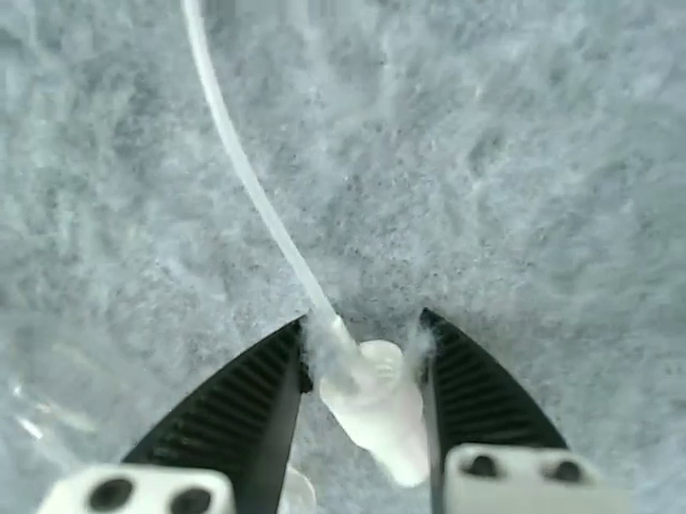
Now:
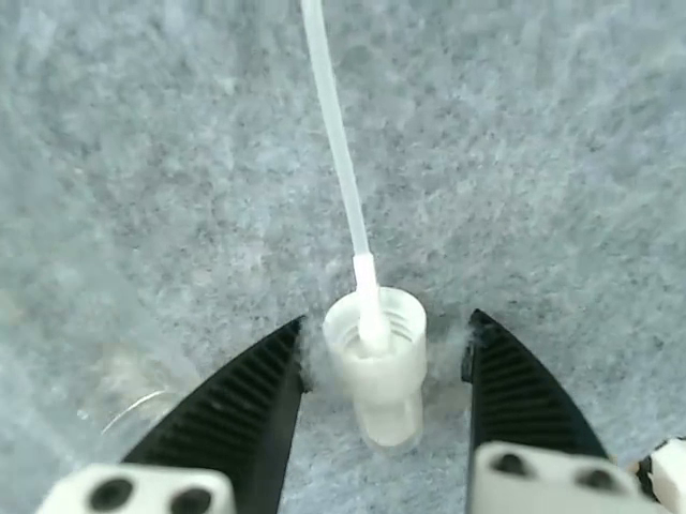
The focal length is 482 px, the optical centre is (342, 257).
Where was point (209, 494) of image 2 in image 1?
on the gripper
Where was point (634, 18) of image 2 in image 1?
[517, 166]
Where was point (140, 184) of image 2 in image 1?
[187, 365]
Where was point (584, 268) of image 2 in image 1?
[568, 355]
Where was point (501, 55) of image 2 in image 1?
[415, 221]
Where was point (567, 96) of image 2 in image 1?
[485, 234]
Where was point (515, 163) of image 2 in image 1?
[462, 290]
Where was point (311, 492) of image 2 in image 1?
out of view
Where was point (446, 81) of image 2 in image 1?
[380, 249]
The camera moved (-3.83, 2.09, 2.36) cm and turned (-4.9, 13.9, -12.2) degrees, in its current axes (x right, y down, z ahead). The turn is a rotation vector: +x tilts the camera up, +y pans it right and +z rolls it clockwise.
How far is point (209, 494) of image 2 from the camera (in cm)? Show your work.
Same point in image 1: it moves with the camera, so can't triangulate
Estimated depth ≈ 7.2 cm
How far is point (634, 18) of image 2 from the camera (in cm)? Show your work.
Same point in image 1: (517, 166)
Lens distortion: small
With the camera's turn undone = (517, 166) rotated by (4.9, -13.9, 12.2) degrees = (414, 155)
Shift in x = 414 - 634 = -220 px
Pixels from centre = 414 - 342 = 72 px
Depth = (focal length · move right - pixels from centre · move ahead) / shift = (482 · (-3.83) - 72 · 2.36) / (-220) = (-1846.06 - 169.92) / (-220) = -2015.98 / (-220) = 9.2 cm
